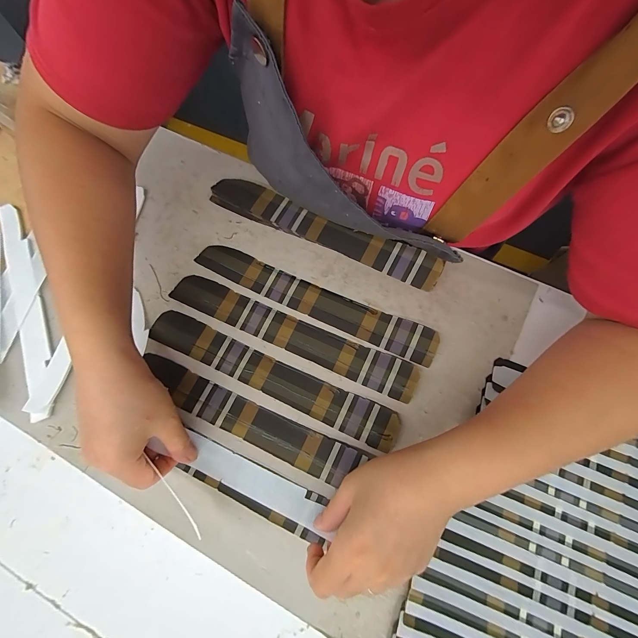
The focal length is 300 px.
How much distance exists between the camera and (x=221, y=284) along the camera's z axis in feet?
1.068

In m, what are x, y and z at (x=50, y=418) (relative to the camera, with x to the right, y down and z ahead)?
(-0.261, 0.097, 0.290)

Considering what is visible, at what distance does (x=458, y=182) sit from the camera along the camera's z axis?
191 millimetres

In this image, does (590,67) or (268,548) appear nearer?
(590,67)

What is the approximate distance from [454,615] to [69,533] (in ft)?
1.078

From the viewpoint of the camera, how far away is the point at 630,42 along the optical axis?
0.399ft

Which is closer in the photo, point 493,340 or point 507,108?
point 507,108

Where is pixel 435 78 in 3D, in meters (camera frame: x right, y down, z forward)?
(0.062, -0.128, 0.159)

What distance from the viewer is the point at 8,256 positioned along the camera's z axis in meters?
0.336

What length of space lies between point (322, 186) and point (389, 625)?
1.112 feet

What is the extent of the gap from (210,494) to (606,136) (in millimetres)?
368

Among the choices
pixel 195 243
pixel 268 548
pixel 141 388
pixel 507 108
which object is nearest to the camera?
pixel 507 108

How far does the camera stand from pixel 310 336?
306 millimetres

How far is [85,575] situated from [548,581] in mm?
384

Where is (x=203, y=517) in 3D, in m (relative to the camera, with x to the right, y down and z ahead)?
(-0.102, 0.175, 0.263)

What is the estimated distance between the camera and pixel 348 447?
27.3 cm

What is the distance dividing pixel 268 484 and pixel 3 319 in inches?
12.82

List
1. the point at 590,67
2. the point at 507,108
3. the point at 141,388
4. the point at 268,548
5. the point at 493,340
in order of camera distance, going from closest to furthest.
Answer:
the point at 590,67
the point at 507,108
the point at 141,388
the point at 268,548
the point at 493,340

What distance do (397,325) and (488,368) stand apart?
0.314ft

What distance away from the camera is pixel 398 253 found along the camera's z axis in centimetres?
31.3

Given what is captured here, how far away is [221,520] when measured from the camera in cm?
26.3

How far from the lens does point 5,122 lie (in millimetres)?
325

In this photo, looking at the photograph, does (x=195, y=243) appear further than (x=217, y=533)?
Yes
